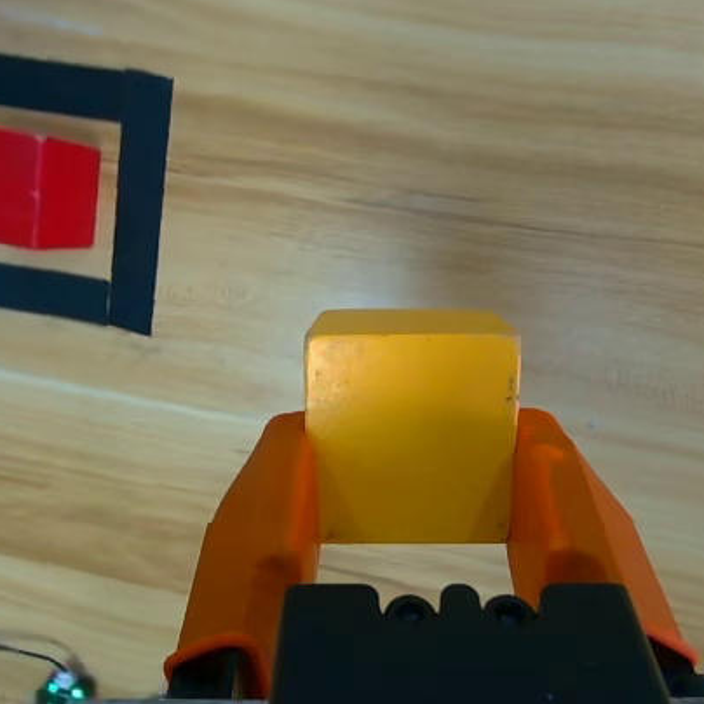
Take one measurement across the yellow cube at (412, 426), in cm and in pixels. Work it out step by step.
Physical size ≈ 4.0 cm
Opposite edges: (307, 426), (516, 426)
Size in the image = 516 - 307 = 209 px
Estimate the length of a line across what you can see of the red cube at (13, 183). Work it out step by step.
Physical size ≈ 3.9 cm
Opposite edges: (3, 242), (23, 132)
Size in the image = √((23 - 3)² + (242 - 132)²) = 112 px
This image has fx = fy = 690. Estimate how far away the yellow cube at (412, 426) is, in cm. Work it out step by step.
Depth = focal length × physical size / size in the image = 690 × 4.0 / 209 = 13.2 cm
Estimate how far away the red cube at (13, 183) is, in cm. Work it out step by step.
Depth = focal length × physical size / size in the image = 690 × 3.9 / 112 = 24.0 cm
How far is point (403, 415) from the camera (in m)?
0.131
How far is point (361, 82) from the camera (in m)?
0.252
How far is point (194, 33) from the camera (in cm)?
25.6
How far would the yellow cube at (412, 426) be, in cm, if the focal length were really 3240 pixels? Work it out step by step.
Depth = focal length × physical size / size in the image = 3240 × 4.0 / 209 = 62.0 cm
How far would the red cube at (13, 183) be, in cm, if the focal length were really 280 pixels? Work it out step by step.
Depth = focal length × physical size / size in the image = 280 × 3.9 / 112 = 9.8 cm
